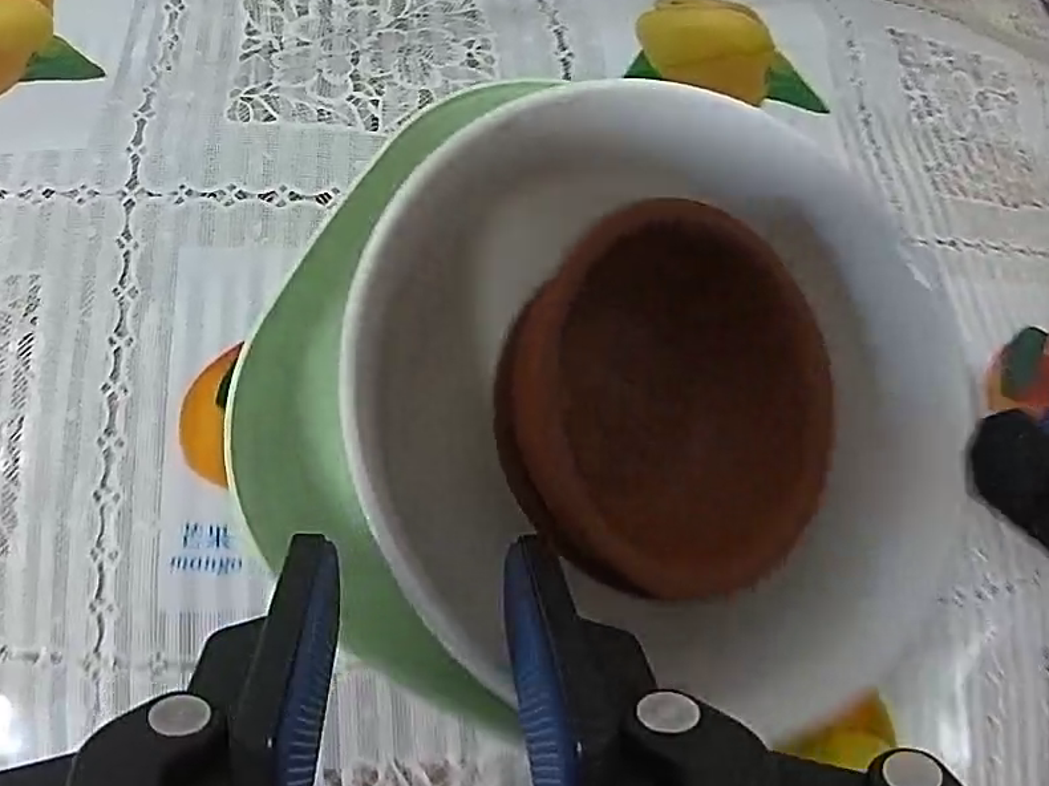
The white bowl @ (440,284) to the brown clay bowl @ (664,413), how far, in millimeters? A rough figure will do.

47

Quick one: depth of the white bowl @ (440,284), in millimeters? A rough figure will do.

136

